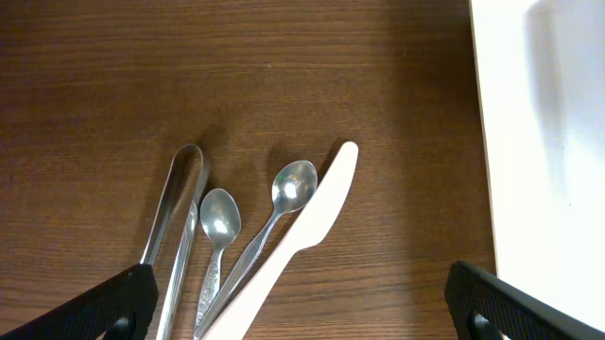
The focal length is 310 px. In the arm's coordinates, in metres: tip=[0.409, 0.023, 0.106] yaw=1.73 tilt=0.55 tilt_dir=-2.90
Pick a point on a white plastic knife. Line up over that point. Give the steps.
White plastic knife: at (317, 217)
Going straight down, the gripper lands at: (309, 236)
Error right in the picture ≈ 0.005 m
Error up in the picture ≈ 0.012 m
Picture right, in the arm's axes = (cos(yaw), sin(yaw)) = (cos(1.73), sin(1.73)) = (-0.159, 0.987)
Picture up, in the arm's axes = (-sin(yaw), cos(yaw)) = (-0.987, -0.159)
Move = error right × picture right + error up × picture up = 0.005 × (-0.159, 0.987) + 0.012 × (-0.987, -0.159) = (-0.013, 0.003) m
New position = tip + move = (0.409, 0.023) + (-0.013, 0.003) = (0.396, 0.026) m
Distance to move = √((-0.013)² + 0.003²) = 0.013 m
Already lined up (within 0.02 m)? 0.013 < 0.02, so yes
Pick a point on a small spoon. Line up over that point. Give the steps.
Small spoon: at (219, 219)
Going straight down, the gripper lands at: (309, 236)
Error right in the picture ≈ -0.057 m
Error up in the picture ≈ 0.011 m
Picture right, in the arm's axes = (cos(yaw), sin(yaw)) = (cos(1.73), sin(1.73)) = (-0.159, 0.987)
Picture up, in the arm's axes = (-sin(yaw), cos(yaw)) = (-0.987, -0.159)
Move = error right × picture right + error up × picture up = -0.057 × (-0.159, 0.987) + 0.011 × (-0.987, -0.159) = (-0.002, -0.058) m
New position = tip + move = (0.409, 0.023) + (-0.002, -0.058) = (0.407, -0.035) m
Distance to move = √((-0.002)² + (-0.058)²) = 0.058 m
Already lined up (within 0.02 m)? 0.058 ≥ 0.02, so no
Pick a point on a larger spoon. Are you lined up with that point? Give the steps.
Larger spoon: at (294, 184)
Going straight down, the gripper lands at: (309, 236)
Error right in the picture ≈ -0.010 m
Error up in the picture ≈ 0.034 m
Picture right, in the arm's axes = (cos(yaw), sin(yaw)) = (cos(1.73), sin(1.73)) = (-0.159, 0.987)
Picture up, in the arm's axes = (-sin(yaw), cos(yaw)) = (-0.987, -0.159)
Move = error right × picture right + error up × picture up = -0.010 × (-0.159, 0.987) + 0.034 × (-0.987, -0.159) = (-0.032, -0.015) m
New position = tip + move = (0.409, 0.023) + (-0.032, -0.015) = (0.377, 0.008) m
Distance to move = √((-0.032)² + (-0.015)²) = 0.035 m
Lined up (within 0.02 m)? 0.035 ≥ 0.02, so no
